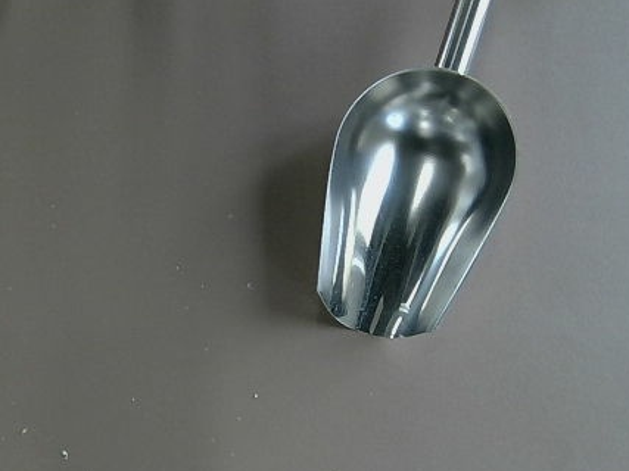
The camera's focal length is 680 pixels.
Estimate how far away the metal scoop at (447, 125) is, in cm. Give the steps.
True size ≈ 8.6 cm
Edges: (349, 110), (513, 135)
Apparent size = √((513 − 349)² + (135 − 110)²) = 166 px
Distance from the camera = focal length × true size / apparent size = 680 × 8.6 / 166 = 35.2 cm
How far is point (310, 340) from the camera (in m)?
0.392
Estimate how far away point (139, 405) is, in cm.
39.0
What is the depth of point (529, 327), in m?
0.390
